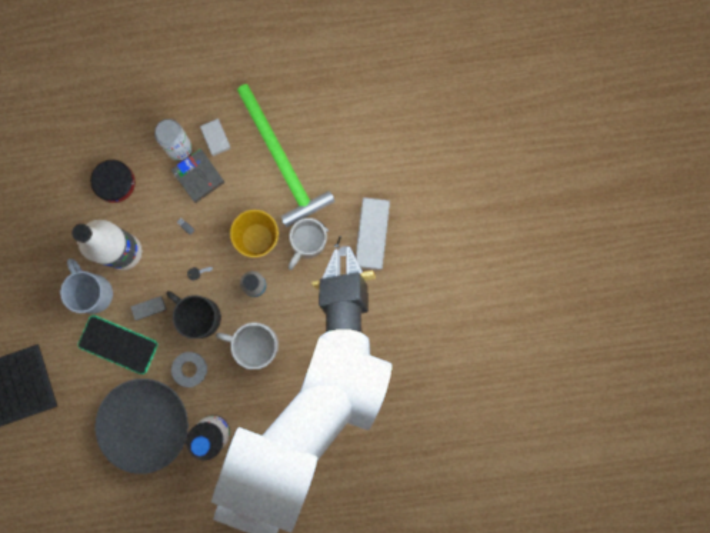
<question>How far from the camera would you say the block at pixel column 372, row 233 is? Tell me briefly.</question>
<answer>Depth: 153 cm.</answer>
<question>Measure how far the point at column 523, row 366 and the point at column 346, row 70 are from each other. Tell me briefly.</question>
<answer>~70 cm</answer>
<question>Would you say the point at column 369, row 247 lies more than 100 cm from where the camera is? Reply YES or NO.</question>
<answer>YES</answer>
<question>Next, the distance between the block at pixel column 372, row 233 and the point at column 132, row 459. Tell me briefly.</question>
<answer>Around 64 cm.</answer>
